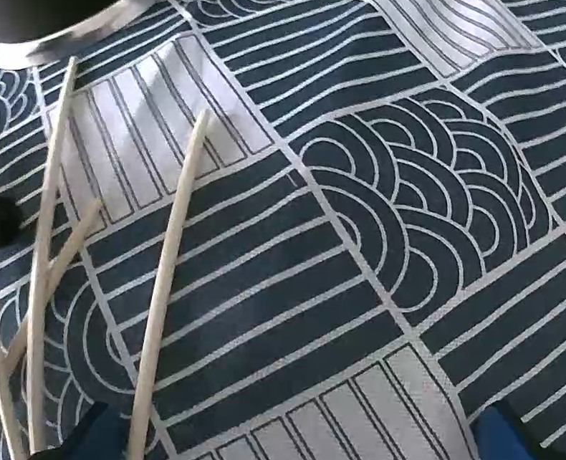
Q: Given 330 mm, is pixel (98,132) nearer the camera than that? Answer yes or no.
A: Yes.
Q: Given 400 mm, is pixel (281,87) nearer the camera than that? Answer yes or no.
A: Yes.
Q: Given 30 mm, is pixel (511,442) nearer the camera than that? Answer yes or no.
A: No.
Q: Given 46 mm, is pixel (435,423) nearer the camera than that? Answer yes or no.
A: No.
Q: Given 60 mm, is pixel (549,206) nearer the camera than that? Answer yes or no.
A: No.
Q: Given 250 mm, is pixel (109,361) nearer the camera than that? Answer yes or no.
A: Yes.
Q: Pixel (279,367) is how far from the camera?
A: Approximately 115 mm.
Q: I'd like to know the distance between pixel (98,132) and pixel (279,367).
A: Approximately 111 mm.
